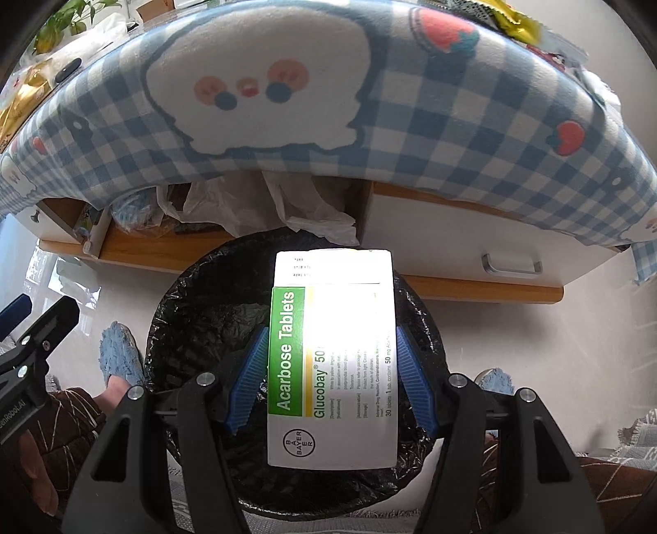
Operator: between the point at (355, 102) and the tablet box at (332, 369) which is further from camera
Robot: The tablet box at (332, 369).
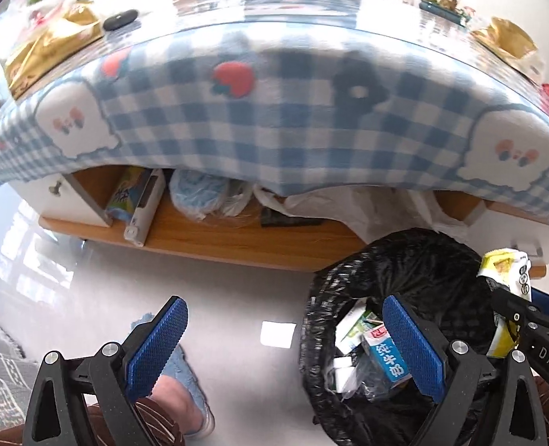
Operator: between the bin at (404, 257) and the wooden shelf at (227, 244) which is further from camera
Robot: The wooden shelf.
